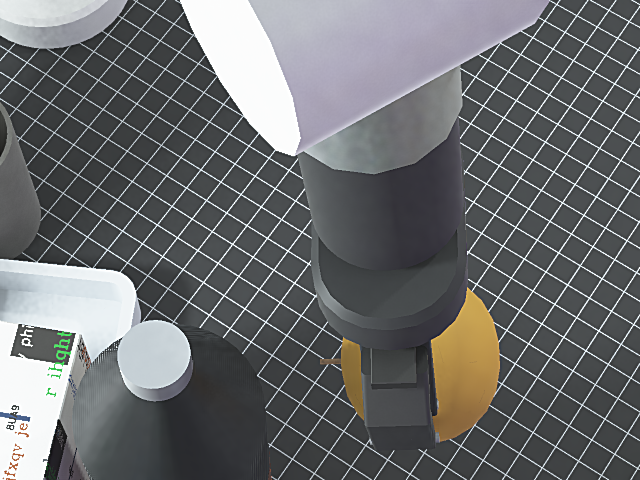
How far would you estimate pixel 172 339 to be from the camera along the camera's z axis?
0.68 m

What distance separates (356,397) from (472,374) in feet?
0.18

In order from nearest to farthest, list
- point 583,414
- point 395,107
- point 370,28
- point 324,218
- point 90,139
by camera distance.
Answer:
point 370,28, point 395,107, point 324,218, point 583,414, point 90,139

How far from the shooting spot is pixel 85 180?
3.451ft

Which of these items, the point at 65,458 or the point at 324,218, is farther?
the point at 65,458

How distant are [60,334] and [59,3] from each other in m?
0.32

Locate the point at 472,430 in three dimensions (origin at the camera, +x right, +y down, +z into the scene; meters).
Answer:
(0.092, 0.114, 0.984)

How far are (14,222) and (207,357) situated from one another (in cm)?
31.7

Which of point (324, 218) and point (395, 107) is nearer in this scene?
point (395, 107)

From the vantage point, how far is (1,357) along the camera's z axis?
812mm

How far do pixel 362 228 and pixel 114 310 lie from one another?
44.5cm

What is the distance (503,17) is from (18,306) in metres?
0.58

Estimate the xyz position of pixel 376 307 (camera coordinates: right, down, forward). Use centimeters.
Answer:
(2.1, 2.5, 61.6)

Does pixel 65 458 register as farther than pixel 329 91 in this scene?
Yes

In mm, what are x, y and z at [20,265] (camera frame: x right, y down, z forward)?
(-181, 15, 991)

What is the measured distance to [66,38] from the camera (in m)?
1.08

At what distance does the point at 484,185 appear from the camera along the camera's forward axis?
3.451ft

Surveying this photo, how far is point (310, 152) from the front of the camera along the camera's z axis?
557 millimetres

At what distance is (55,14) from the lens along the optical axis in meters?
1.06

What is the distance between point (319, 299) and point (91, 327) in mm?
402

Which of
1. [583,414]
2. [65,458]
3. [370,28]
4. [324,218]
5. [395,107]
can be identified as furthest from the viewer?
[583,414]

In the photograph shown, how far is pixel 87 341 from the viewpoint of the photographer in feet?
3.29

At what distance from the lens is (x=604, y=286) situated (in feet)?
3.36
